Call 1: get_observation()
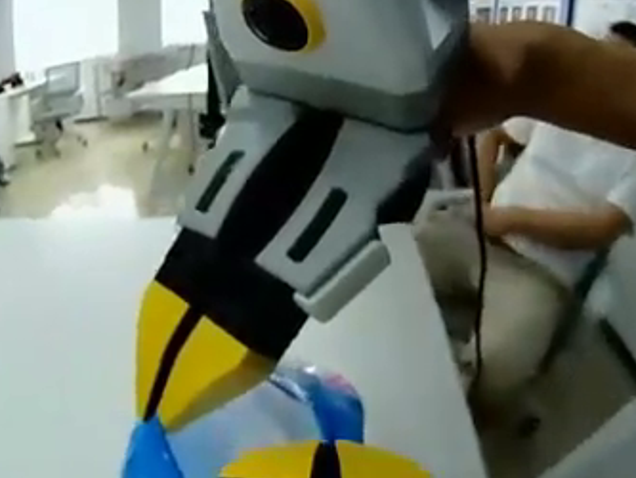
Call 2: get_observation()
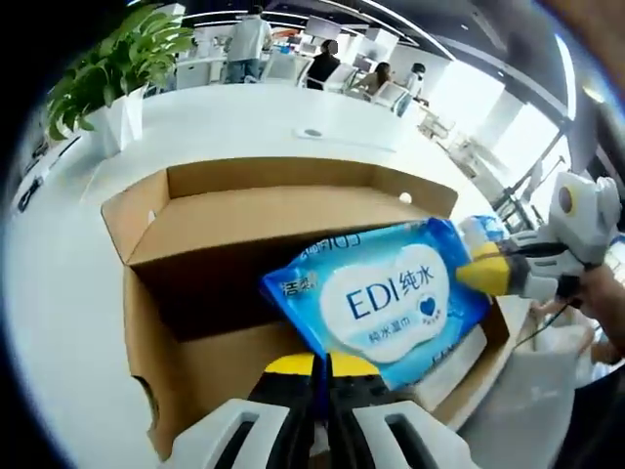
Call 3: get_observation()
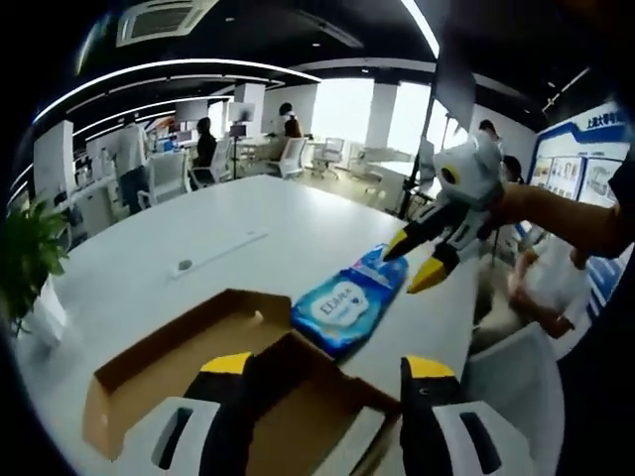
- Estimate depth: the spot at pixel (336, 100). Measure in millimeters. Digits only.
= 3926
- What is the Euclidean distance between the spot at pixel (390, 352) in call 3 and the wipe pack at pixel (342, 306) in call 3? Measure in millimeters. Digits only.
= 113
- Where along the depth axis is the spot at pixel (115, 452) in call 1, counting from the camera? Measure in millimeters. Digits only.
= 297
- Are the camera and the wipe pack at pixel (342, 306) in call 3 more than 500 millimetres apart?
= No
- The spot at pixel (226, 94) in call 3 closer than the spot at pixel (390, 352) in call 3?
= No
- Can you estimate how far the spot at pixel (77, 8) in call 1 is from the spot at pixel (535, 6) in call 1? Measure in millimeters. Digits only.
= 4514
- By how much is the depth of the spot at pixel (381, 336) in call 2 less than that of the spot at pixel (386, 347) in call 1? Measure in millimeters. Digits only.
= 314
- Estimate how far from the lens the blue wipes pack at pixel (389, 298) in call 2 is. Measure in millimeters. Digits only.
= 130
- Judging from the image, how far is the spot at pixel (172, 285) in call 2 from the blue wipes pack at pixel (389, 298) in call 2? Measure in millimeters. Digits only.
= 143
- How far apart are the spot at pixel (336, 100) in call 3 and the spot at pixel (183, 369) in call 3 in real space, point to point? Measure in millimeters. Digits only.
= 5433
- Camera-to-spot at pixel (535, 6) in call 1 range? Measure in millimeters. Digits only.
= 2015
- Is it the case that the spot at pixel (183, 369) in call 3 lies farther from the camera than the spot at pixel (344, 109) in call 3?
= No
